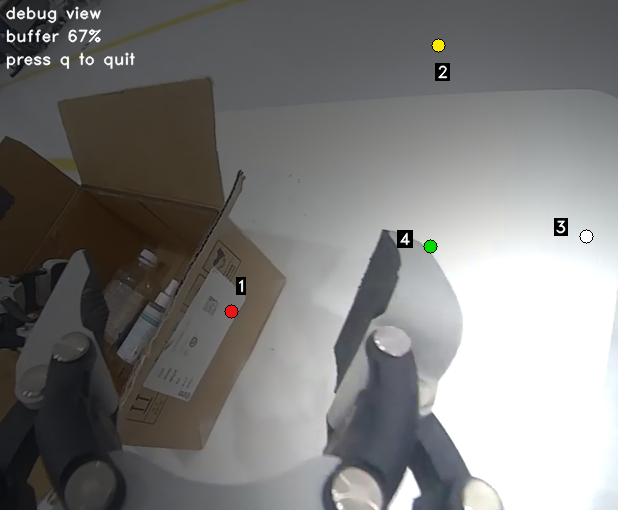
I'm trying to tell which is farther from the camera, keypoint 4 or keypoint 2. keypoint 2
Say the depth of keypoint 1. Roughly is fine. approximately 38 cm
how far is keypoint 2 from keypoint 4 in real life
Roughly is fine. approximately 135 cm
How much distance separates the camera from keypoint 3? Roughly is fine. approximately 38 cm
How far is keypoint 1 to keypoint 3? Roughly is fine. approximately 36 cm
